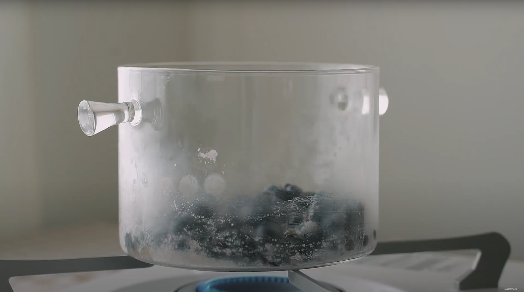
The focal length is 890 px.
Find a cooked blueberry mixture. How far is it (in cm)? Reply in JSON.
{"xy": [263, 228], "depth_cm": 51.8}
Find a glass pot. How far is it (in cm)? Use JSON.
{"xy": [245, 163], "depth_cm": 51.7}
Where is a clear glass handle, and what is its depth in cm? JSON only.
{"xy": [107, 115], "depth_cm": 50.7}
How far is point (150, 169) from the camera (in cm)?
53.6
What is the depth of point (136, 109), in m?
0.534
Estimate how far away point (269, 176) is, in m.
0.519
